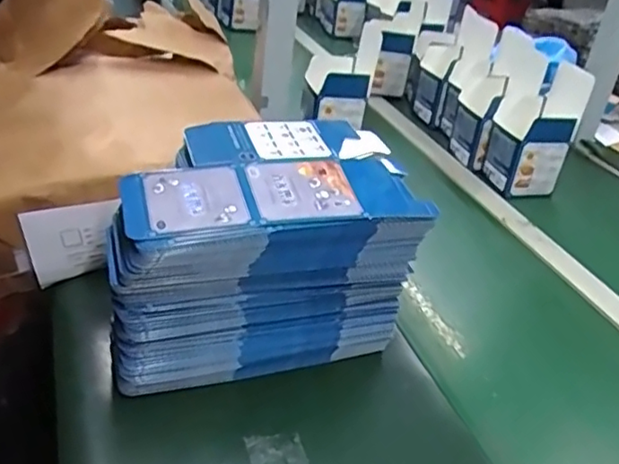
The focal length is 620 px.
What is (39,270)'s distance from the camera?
59.9 centimetres

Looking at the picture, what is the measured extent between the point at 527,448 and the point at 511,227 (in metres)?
0.431

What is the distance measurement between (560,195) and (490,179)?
0.326 ft

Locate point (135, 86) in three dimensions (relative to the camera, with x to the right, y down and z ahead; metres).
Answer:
(-0.219, -0.184, 0.783)

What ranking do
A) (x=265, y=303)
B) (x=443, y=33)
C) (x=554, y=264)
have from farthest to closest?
(x=443, y=33)
(x=554, y=264)
(x=265, y=303)

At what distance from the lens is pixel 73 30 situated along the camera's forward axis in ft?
2.561

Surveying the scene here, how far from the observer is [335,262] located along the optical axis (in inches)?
19.67

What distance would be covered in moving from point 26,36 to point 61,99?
151 millimetres

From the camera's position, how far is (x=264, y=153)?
0.530 m

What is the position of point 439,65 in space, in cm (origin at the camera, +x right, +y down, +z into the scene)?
(21.6, -27.7, 103.2)

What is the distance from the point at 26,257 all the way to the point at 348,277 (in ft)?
1.037

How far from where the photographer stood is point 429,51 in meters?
1.042

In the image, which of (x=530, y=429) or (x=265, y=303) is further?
(x=530, y=429)

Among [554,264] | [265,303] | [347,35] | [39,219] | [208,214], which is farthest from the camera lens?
[347,35]

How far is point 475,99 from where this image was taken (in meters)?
0.946

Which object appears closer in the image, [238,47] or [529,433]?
[529,433]

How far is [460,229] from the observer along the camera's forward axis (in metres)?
0.966

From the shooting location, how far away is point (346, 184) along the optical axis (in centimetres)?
50.6

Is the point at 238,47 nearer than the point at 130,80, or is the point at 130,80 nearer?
the point at 130,80

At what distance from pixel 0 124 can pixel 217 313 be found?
1.360 feet

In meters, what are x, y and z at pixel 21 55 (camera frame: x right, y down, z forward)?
(-0.365, -0.223, 0.785)

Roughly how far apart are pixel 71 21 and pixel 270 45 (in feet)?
0.814

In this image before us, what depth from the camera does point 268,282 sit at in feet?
1.606
